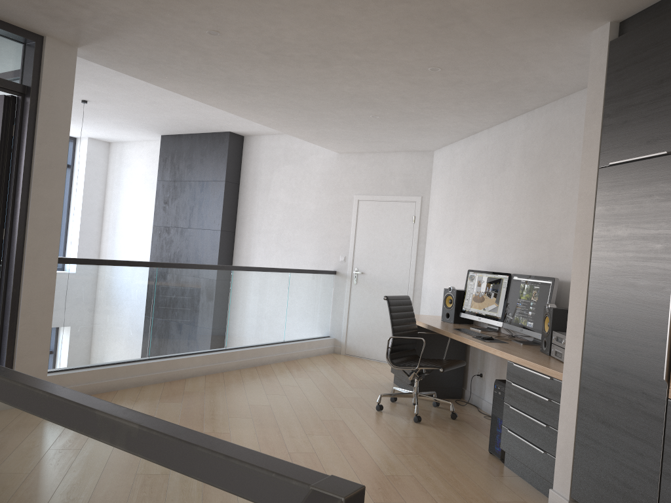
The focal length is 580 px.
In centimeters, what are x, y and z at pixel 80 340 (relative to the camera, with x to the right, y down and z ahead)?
(-207, 72, 471)

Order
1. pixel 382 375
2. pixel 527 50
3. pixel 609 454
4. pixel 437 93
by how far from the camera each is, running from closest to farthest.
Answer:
1. pixel 609 454
2. pixel 527 50
3. pixel 437 93
4. pixel 382 375

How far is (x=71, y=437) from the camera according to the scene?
1.05 meters

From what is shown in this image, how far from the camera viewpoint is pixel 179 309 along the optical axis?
558cm

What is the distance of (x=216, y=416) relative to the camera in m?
4.43

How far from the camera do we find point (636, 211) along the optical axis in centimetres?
283

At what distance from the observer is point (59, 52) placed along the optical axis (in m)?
4.30

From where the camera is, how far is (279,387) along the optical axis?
5552 mm

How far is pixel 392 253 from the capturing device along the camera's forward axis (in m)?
7.41

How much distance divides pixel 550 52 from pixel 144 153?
314 inches

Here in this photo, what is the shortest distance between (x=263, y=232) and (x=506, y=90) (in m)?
4.81

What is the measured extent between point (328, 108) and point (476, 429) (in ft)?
10.4

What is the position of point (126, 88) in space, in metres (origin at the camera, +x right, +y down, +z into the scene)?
(-2.39, -1.87, 6.64)

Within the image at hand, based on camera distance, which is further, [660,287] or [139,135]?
[139,135]

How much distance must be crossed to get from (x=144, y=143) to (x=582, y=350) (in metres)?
8.73

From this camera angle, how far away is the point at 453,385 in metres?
5.71

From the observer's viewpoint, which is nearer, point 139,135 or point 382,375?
point 382,375

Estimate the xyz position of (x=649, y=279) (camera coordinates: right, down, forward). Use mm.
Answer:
(1465, 133, 2715)

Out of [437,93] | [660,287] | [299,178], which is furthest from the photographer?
[299,178]

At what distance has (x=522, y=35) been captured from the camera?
3.45 metres

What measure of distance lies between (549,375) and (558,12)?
6.67ft

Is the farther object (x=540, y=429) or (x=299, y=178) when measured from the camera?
(x=299, y=178)

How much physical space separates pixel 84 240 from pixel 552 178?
8.43m
